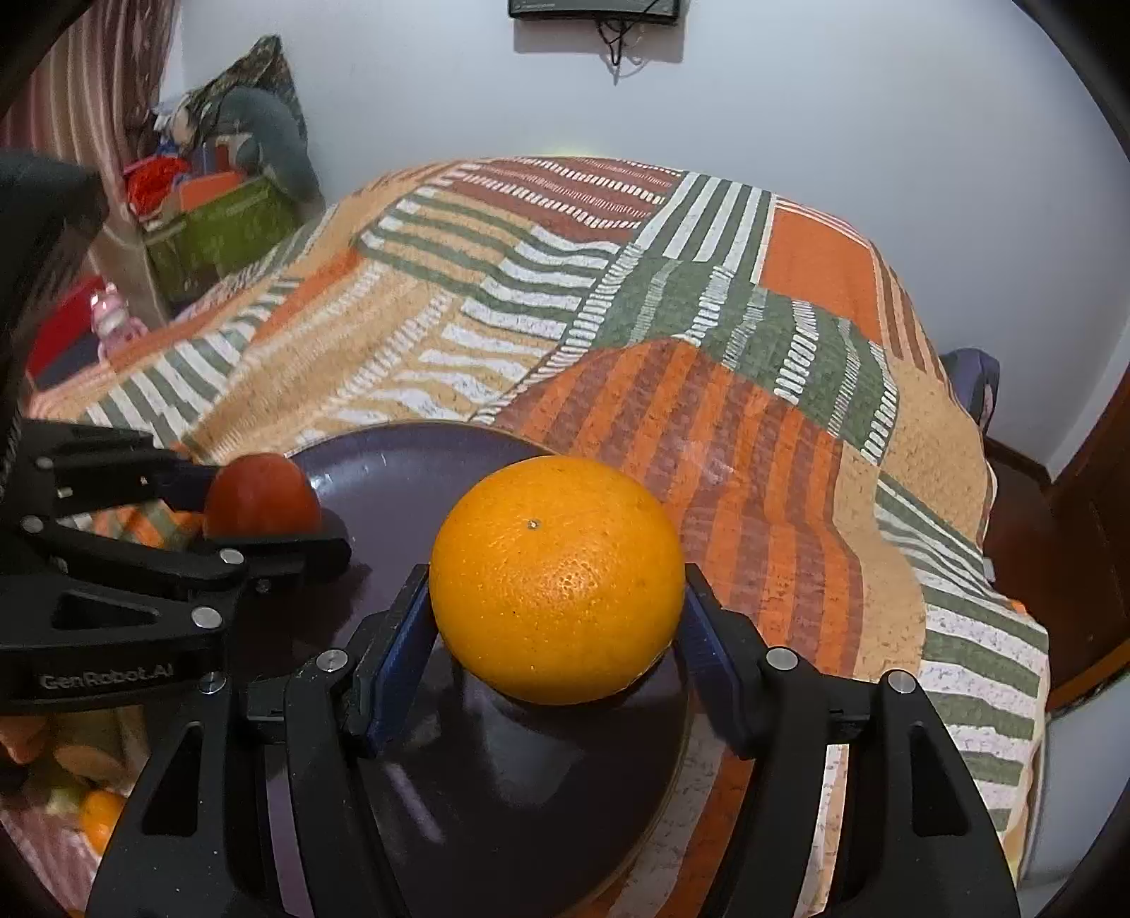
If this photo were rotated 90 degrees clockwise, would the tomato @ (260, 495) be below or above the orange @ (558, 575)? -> Above.
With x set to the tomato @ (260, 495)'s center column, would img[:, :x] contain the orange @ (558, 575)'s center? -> No.
